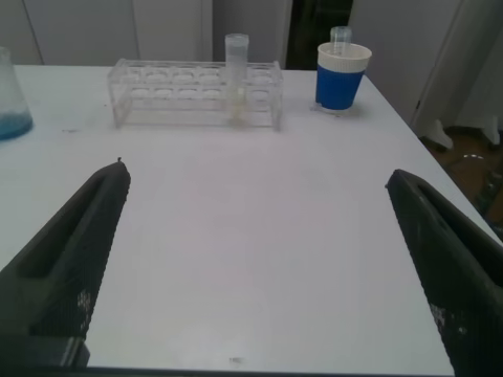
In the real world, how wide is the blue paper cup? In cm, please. The blue paper cup is roughly 6.2 cm across.
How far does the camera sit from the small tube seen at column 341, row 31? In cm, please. From where the picture was taken, the small tube seen at column 341, row 31 is about 51.7 cm away.
